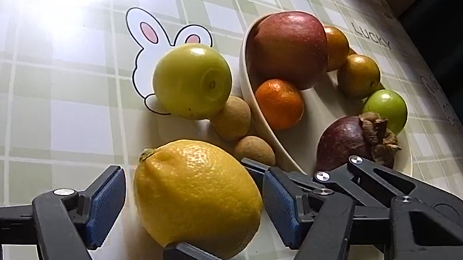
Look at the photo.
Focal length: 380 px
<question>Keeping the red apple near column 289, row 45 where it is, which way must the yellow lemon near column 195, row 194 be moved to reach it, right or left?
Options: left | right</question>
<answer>right</answer>
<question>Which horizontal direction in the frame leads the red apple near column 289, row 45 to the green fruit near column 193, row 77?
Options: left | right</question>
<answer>left</answer>
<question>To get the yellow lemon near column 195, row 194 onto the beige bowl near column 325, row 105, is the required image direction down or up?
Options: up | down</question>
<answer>up</answer>
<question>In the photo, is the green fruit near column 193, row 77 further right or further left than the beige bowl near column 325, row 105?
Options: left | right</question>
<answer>left</answer>
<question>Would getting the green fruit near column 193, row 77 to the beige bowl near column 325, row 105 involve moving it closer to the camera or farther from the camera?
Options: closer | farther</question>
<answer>farther</answer>
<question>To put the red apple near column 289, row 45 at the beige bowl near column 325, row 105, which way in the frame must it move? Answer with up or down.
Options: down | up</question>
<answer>down</answer>
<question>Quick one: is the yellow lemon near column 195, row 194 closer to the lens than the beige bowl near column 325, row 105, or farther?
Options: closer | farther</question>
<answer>closer</answer>
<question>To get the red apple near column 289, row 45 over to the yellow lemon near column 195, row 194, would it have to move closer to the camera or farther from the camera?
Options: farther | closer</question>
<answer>closer</answer>
